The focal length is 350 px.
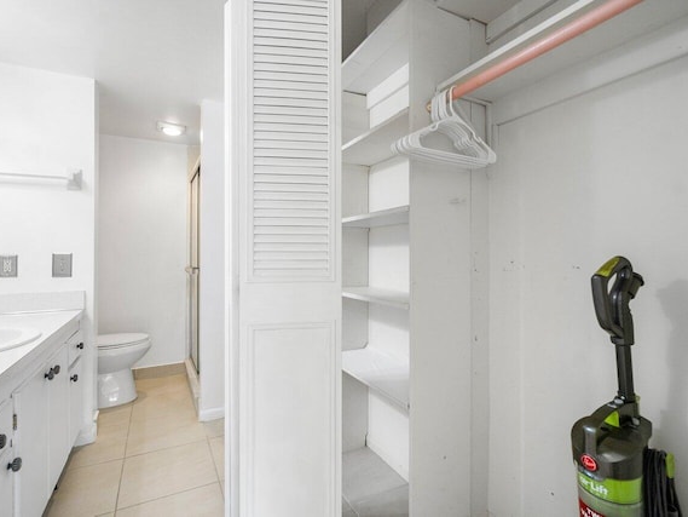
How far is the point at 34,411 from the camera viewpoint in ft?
4.35

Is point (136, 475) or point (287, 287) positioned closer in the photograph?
point (287, 287)

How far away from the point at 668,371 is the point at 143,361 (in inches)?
149

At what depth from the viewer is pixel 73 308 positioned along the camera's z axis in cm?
218

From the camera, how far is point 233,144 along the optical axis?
102 cm

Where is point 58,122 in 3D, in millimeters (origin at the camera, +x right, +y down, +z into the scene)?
(-1843, -874, 2166)

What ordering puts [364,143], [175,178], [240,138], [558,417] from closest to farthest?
[240,138] < [558,417] < [364,143] < [175,178]

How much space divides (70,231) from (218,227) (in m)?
0.93

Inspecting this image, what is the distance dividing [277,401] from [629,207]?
1.27 meters

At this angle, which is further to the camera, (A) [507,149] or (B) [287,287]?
(A) [507,149]

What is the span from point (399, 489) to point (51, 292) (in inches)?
93.5

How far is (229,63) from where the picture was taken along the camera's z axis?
40.9 inches

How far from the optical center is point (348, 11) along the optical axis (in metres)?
2.02

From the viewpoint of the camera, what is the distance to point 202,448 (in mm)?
2180

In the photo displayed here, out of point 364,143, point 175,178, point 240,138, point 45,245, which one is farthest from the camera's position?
point 175,178

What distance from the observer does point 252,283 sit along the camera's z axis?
104cm

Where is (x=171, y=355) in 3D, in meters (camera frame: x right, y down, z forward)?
(-1.77, 0.99, 3.48)

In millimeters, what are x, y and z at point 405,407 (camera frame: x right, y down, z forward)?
(241, 589, 1387)

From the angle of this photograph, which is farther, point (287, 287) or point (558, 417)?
point (558, 417)

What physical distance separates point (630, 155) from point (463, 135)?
52 centimetres

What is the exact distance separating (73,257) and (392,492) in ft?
7.80

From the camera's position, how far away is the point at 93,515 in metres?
1.59

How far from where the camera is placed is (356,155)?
6.28 feet
